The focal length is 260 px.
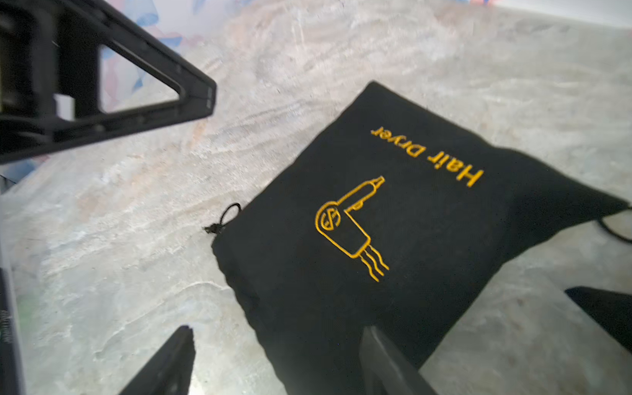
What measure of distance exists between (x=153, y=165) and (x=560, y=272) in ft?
1.482

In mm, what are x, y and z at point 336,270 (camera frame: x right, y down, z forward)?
(17, 62, 242)

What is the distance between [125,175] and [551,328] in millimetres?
481

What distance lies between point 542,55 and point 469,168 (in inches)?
7.94

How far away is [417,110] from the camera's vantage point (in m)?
0.316

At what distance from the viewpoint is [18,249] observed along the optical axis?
30.1 cm

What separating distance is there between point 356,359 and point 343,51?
384 millimetres

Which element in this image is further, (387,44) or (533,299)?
(387,44)

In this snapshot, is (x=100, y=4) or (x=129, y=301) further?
(x=129, y=301)

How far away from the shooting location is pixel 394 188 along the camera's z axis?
27.0 centimetres

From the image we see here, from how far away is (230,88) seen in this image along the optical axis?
1.312 ft

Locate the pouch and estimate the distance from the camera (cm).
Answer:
(387,242), 24.5 cm

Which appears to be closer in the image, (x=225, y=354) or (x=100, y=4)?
(x=100, y=4)

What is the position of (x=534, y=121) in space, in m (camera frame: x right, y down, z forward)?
(0.227, -0.075, 0.305)

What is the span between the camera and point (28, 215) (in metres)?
0.327

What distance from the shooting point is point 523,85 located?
1.085 ft

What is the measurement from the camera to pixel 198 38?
21.02 inches

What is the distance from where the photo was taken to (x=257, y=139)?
34.1cm
